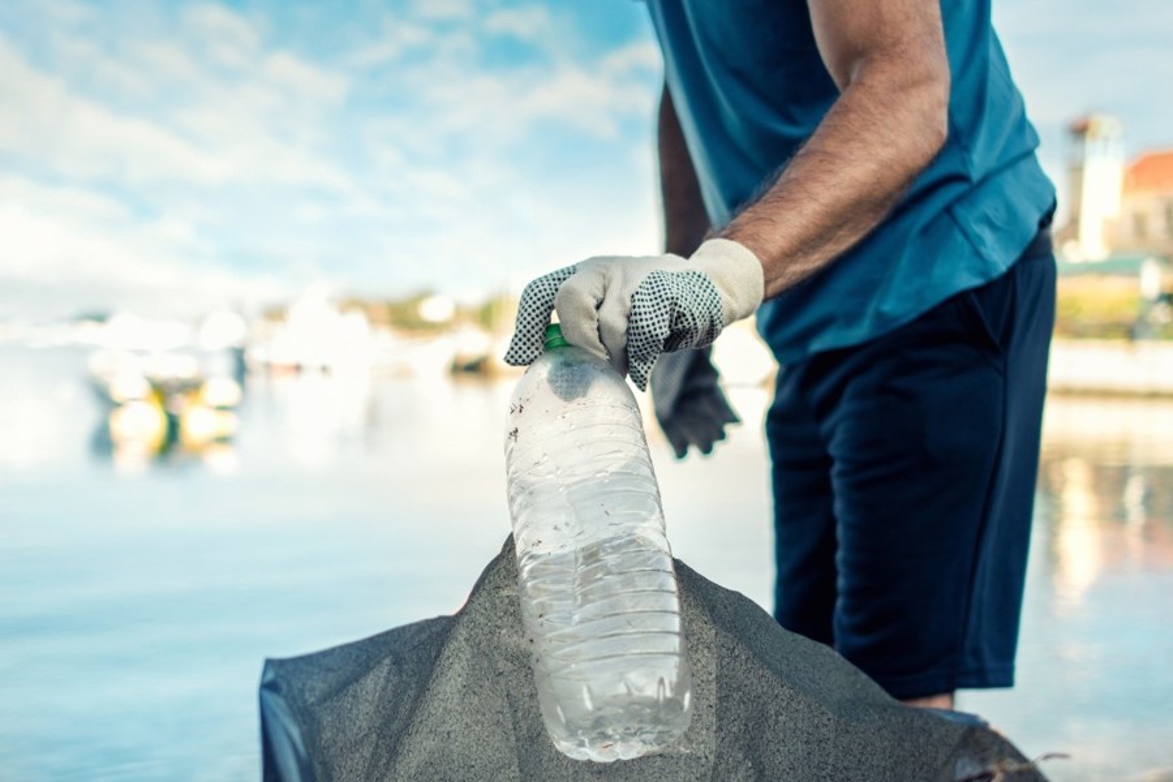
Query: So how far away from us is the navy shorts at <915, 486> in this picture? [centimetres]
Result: About 161.6 cm
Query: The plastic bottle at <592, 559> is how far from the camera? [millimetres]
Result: About 1372 mm
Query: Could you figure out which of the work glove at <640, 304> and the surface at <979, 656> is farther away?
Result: The surface at <979, 656>
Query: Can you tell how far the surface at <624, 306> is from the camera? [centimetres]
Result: About 126.3 cm
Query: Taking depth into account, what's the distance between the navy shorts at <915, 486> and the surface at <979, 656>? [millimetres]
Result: About 167 mm
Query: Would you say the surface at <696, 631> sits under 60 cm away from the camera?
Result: No
